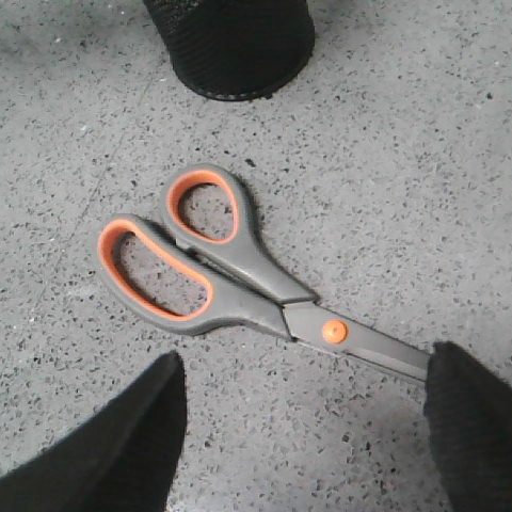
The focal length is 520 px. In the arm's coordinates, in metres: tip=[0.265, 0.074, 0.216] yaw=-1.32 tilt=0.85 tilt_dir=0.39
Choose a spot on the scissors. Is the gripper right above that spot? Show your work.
Scissors: pixel (253, 293)
Going straight down, the gripper lands at: (353, 441)
Offset right in the picture ≈ -0.039 m
Offset up in the picture ≈ 0.061 m
Picture right, in the arm's axes = (cos(yaw), sin(yaw)) = (cos(-1.32), sin(-1.32)) = (0.248, -0.969)
Picture up, in the arm's axes = (-sin(yaw), cos(yaw)) = (0.969, 0.248)
Move = offset right × picture right + offset up × picture up = -0.039 × (0.248, -0.969) + 0.061 × (0.969, 0.248) = (0.049, 0.053) m
Target = tip + move = (0.265, 0.074) + (0.049, 0.053) = (0.314, 0.127) m
Length of the move = √(0.049² + 0.053²) = 0.072 m
Lined up (within 0.02 m)? 0.072 ≥ 0.02, so no
